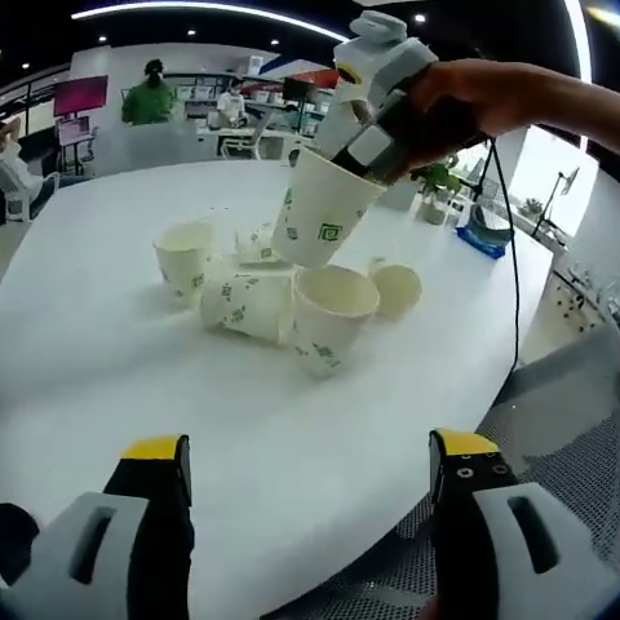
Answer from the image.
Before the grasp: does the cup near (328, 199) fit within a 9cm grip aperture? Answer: yes
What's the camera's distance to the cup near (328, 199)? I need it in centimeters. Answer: ~17.9cm
